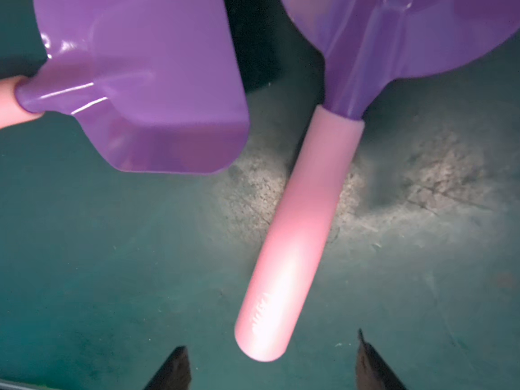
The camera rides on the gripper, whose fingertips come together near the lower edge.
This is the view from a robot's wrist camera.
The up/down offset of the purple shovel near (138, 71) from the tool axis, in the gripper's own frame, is 3.0 in up.
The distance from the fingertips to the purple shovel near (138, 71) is 4.2 in.
